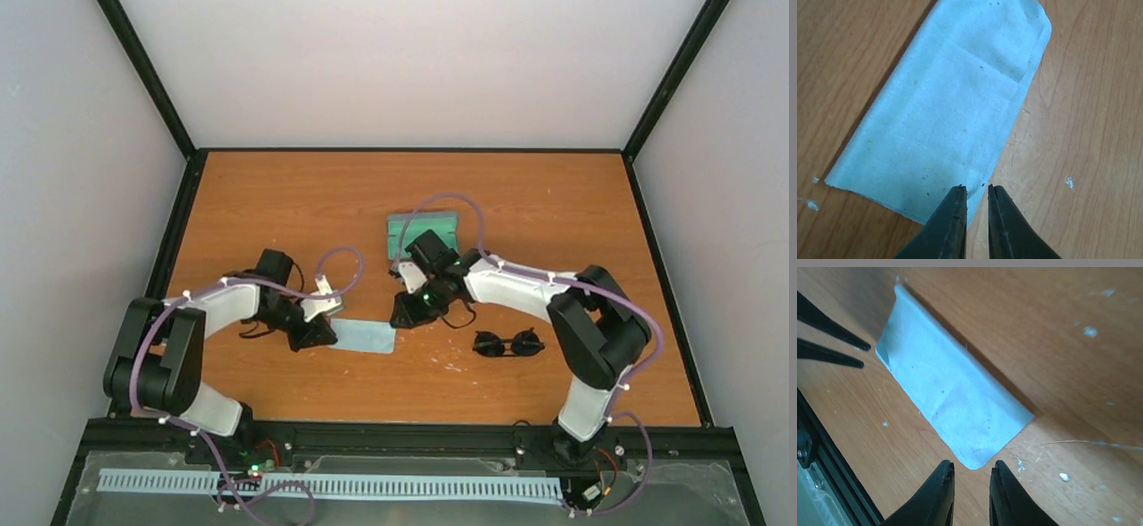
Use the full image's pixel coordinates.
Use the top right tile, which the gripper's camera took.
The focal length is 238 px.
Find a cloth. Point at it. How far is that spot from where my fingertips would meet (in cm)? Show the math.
Where the fingertips would meet: pixel (977, 201), depth ≈ 9.5 cm
Cloth: pixel (946, 107), depth ≈ 11.9 cm
Ahead = object depth - fingertip depth = 11.9 - 9.5 = 2.4 cm
Right of the fingertips ≈ -1.5 cm
Down from the fingertips ≈ -3.8 cm
Distance = √(ahead² + right² + down²) = √(2.4² + (-1.5)² + (-3.8)²) = 4.7 cm
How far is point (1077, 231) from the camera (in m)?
0.132
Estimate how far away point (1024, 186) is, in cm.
12.7
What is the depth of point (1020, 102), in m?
0.134
